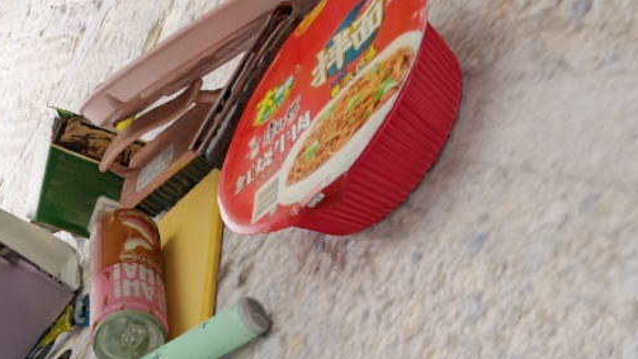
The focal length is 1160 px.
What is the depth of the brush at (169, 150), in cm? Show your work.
Opposite edges: (122, 184), (218, 96)
Physical span across the line of sight ≈ 10.7 cm
Span in pixels = √((218 − 122)² + (184 − 96)²) = 130 px
Depth = focal length × physical span / span in pixels = 1160 × 10.7 / 130 = 95.5 cm
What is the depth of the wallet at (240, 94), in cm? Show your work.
Opposite edges: (289, 2), (204, 161)
Physical span across the line of sight ≈ 13.1 cm
Span in pixels = √((289 − 204)² + (161 − 2)²) = 180 px
Depth = focal length × physical span / span in pixels = 1160 × 13.1 / 180 = 84.4 cm
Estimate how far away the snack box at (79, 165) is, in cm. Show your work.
Opposite edges: (81, 116), (55, 229)
Physical span across the line of sight ≈ 10.8 cm
Span in pixels = √((81 − 55)² + (229 − 116)²) = 116 px
Depth = focal length × physical span / span in pixels = 1160 × 10.8 / 116 = 108.0 cm
